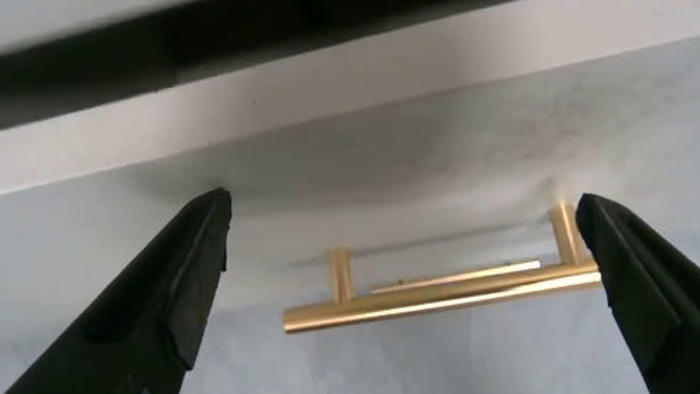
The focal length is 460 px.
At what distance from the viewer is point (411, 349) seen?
0.63 meters

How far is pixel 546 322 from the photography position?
58.9 cm

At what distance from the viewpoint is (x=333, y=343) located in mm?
660

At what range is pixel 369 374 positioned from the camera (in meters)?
0.63

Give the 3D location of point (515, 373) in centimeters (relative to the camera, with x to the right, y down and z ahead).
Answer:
(21.8, 23.1, 58.2)

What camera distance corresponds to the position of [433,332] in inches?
24.60

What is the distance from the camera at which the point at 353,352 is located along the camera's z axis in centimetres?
64.8

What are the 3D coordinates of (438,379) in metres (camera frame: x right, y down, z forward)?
(0.120, 0.246, 0.607)

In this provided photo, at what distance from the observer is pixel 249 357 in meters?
0.69

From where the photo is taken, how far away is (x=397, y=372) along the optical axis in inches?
24.57

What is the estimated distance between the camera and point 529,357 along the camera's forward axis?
22.96 inches
